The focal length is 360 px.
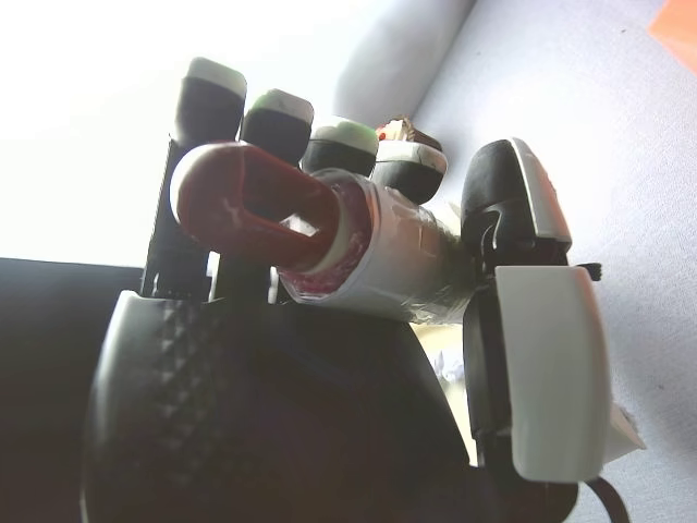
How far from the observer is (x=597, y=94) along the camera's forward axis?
10.83 inches

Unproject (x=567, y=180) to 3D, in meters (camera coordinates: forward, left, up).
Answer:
(0.296, -0.171, 0.087)

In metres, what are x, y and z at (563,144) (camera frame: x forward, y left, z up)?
(0.300, -0.170, 0.118)

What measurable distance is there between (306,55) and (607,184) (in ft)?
1.205

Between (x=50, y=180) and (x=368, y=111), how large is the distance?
16.86 inches

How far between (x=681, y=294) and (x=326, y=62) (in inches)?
17.19

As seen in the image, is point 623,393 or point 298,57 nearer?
point 623,393

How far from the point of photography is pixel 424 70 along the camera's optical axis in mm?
465

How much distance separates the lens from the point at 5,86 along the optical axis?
0.383 m

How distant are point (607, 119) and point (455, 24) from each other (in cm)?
25.7

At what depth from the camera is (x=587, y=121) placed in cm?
28.1

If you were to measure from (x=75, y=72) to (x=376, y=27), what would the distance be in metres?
0.349

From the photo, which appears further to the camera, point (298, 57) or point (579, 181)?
point (298, 57)

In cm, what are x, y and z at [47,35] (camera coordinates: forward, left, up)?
(36.6, 33.2, 26.5)

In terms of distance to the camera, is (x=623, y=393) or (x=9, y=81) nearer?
(x=623, y=393)

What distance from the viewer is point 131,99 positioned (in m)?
0.430

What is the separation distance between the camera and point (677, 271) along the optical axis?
22.6 centimetres

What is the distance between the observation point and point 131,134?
17.89 inches

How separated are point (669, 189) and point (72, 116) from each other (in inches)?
23.53

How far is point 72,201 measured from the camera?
48.4cm

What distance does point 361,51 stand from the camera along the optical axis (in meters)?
0.444
